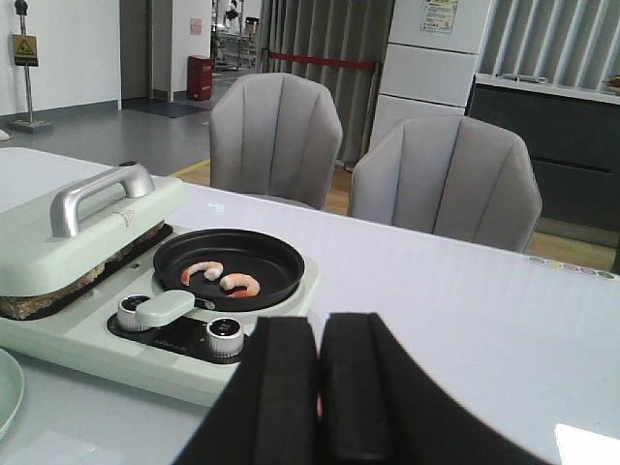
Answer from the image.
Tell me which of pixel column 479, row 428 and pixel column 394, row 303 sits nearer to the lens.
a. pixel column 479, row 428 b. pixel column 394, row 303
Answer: a
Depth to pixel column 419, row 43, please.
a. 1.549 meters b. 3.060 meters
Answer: b
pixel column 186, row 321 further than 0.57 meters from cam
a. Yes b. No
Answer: b
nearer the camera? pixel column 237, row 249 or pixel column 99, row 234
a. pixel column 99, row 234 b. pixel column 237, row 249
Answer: a
